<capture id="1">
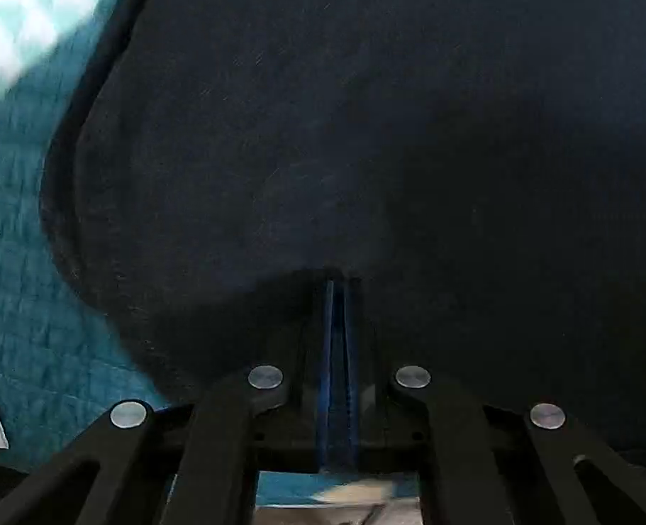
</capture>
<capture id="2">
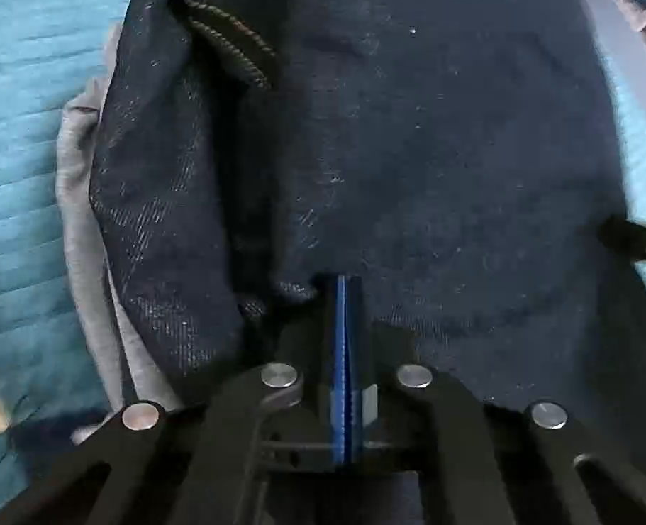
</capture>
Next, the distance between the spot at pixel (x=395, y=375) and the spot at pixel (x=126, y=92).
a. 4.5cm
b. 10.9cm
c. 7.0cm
b
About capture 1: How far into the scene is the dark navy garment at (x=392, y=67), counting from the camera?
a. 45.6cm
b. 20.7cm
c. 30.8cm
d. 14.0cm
d
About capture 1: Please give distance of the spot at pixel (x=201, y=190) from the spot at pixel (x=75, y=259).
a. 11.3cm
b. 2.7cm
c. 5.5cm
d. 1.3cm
c
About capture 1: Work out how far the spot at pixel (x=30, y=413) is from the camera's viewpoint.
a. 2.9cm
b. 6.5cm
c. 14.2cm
c
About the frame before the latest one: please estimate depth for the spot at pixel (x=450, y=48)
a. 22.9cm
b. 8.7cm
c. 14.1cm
c
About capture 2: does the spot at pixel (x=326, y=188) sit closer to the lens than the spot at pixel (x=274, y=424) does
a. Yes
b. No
b
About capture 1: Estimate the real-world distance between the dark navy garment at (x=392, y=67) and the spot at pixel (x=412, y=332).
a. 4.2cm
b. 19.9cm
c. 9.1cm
c
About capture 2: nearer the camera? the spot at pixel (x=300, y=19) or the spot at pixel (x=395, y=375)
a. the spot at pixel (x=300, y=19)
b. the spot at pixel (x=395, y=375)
b
